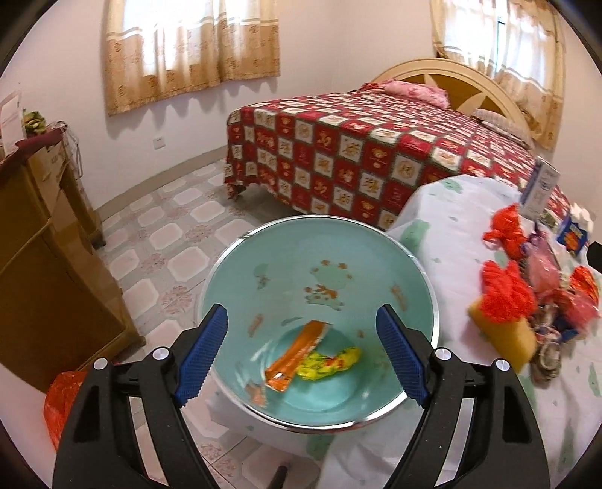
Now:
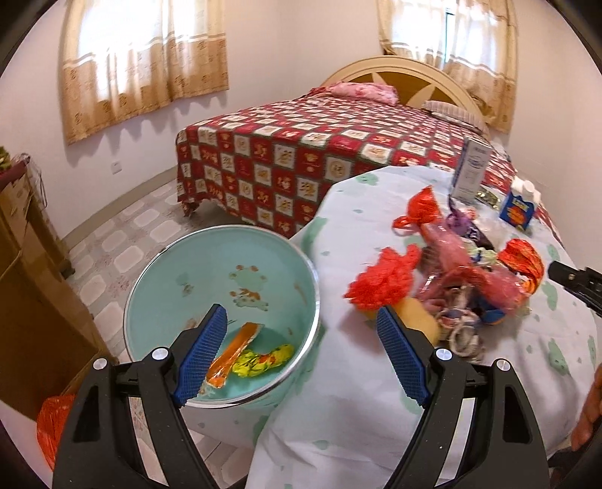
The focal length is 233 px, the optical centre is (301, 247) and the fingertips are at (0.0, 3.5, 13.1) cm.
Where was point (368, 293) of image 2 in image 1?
[501, 307]
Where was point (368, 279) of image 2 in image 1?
[503, 294]
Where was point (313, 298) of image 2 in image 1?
[430, 306]
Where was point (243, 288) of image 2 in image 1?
[321, 284]
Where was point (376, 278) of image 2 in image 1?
[508, 293]
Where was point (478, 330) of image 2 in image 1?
[559, 347]
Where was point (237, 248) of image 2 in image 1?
[328, 242]
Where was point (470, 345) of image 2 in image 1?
[553, 359]
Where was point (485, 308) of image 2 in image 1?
[563, 327]
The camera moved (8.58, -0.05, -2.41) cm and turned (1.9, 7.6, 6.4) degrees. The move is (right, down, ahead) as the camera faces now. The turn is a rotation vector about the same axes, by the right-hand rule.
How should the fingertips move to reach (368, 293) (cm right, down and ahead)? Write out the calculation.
In image 1: (501, 307)
Lens distortion: too large to triangulate
Estimated depth ≈ 15.7 cm
Right of the camera ≈ 4.7 cm
Down from the camera ≈ 3.2 cm
From the fingertips = (right, down, depth) - fingertips = (4.7, 3.2, 15.7) - (0.0, 3.5, 13.1) = (4.7, -0.3, 2.6) cm
Would the fingertips close on that exact spot? no
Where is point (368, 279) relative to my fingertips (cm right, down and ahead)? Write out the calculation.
In image 1: (503, 294)
Lens distortion: too large to triangulate
Estimated depth ≈ 16.1 cm
Right of the camera ≈ 4.8 cm
Down from the camera ≈ 2.3 cm
From the fingertips = (right, down, depth) - fingertips = (4.8, 2.3, 16.1) - (0.0, 3.5, 13.1) = (4.8, -1.2, 3.0) cm
Would the fingertips close on that exact spot? no
